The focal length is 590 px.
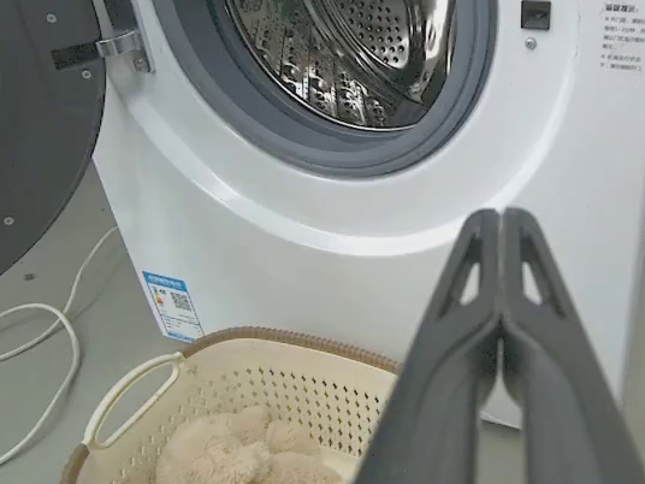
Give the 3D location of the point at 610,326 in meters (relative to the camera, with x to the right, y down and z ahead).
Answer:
(0.255, 0.079, 0.494)

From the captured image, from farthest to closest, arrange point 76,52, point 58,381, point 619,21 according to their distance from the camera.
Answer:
point 58,381
point 76,52
point 619,21

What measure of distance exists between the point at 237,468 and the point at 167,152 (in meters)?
0.327

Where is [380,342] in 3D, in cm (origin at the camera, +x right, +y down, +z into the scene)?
(6.4, 10.9, 66.0)

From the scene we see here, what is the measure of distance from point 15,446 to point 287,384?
1.180 feet

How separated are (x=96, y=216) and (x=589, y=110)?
109.2 cm

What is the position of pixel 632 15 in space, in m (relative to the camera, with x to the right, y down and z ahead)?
(0.202, -0.152, 0.346)

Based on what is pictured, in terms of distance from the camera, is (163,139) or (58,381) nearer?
(163,139)

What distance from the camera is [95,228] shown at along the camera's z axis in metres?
1.262

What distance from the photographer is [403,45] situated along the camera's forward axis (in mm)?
867

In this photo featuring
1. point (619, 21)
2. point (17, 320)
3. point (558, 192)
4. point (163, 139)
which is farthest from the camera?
point (17, 320)

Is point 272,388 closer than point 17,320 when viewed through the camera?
Yes

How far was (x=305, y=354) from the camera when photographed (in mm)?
650

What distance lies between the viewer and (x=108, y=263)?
3.750 feet

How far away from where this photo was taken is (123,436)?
62.5 centimetres

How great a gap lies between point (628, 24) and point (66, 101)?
0.503 meters

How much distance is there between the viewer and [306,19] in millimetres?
769

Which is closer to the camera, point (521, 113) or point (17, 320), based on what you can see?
point (521, 113)

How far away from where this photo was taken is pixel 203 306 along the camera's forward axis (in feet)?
2.624

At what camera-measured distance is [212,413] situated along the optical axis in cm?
70.4

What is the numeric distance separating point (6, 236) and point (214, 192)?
184 millimetres

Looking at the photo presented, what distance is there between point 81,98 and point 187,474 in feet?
1.180

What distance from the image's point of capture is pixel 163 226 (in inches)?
29.61
